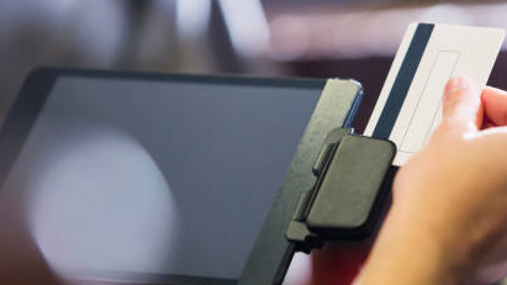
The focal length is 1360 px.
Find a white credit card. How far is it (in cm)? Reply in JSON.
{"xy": [428, 80], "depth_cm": 77.6}
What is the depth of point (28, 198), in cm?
83.0
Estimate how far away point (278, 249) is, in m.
0.758
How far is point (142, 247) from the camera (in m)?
0.798
